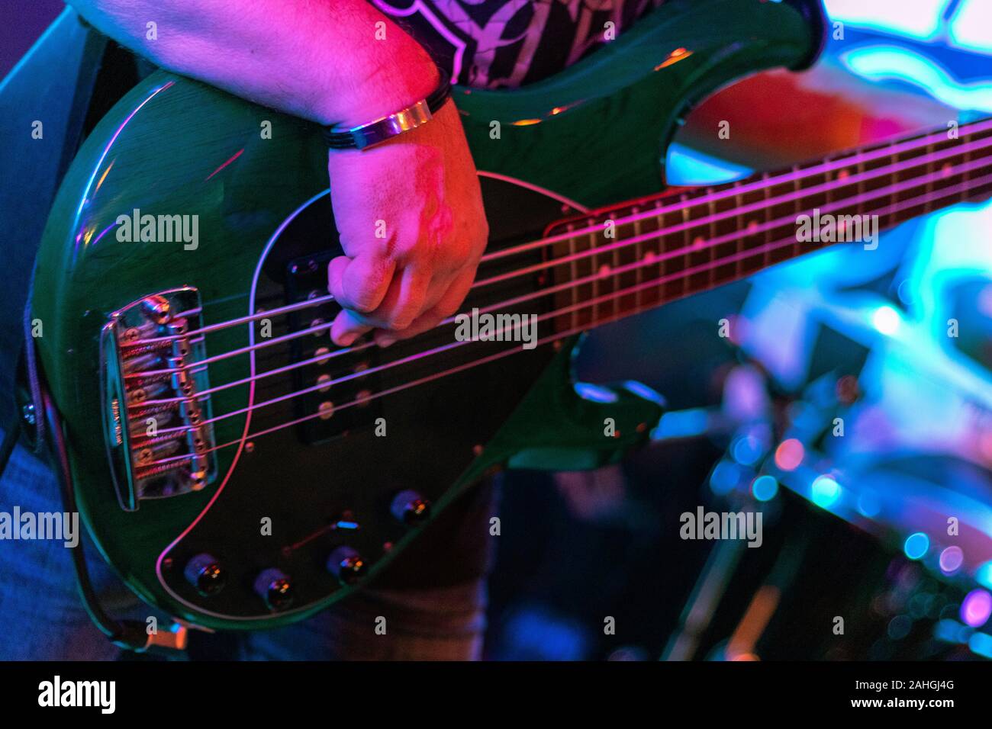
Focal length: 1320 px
The camera's distance to the silver bracelet at (391, 121) comes out to 24 inches.
The estimated length of the guitar bridge at (156, 398) is 4 inches.
The distance from the silver bracelet at (391, 121) to the guitar bridge at (156, 398) is 7 inches.
